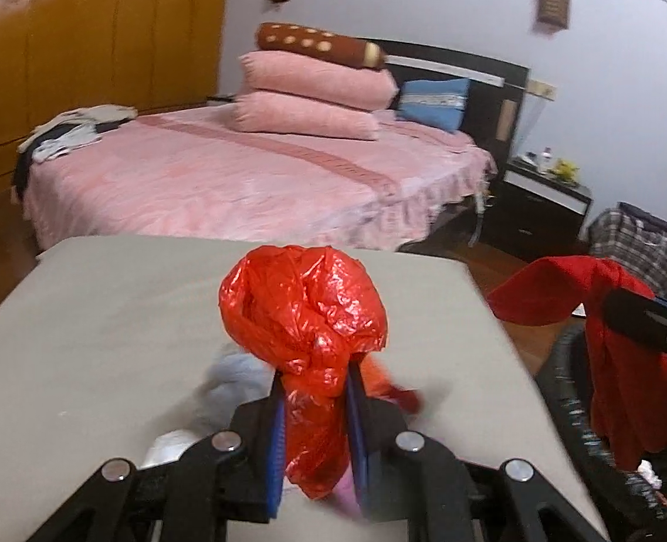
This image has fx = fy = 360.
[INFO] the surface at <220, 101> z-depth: 277.0 cm
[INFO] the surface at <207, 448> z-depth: 7.2 cm
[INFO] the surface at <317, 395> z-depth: 10.2 cm
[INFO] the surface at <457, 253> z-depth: 169.8 cm
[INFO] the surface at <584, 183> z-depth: 170.2 cm
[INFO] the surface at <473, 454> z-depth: 23.2 cm
